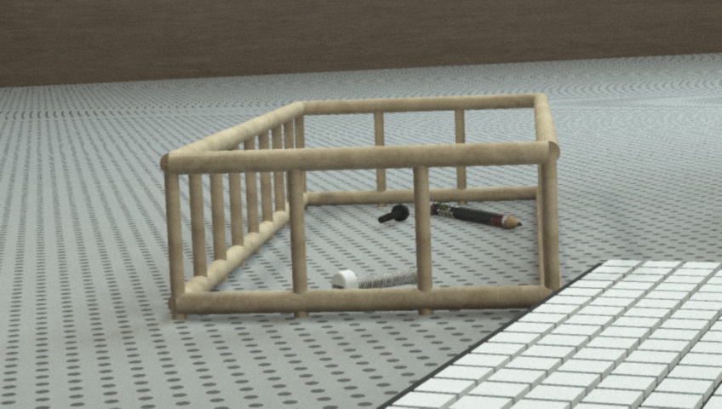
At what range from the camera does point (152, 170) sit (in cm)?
145.4

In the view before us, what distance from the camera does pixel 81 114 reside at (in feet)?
8.017

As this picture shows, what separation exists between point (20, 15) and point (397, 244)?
2982mm

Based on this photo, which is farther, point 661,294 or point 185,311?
point 185,311

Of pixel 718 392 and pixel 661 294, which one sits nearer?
pixel 718 392

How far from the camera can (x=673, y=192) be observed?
1.121m

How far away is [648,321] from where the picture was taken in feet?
1.930

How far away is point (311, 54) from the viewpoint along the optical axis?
153.36 inches

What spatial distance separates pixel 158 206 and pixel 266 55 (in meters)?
2.734

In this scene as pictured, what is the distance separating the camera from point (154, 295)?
30.90 inches

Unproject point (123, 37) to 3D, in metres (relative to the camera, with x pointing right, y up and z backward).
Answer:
(-0.602, 0.423, -3.790)

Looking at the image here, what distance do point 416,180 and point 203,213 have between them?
0.126 metres

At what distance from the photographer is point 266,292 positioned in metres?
0.712

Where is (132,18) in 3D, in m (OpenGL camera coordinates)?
(-0.578, 0.471, -3.789)

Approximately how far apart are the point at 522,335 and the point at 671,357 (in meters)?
0.066

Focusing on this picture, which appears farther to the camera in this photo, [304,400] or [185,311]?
[185,311]

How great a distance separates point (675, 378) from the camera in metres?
0.500
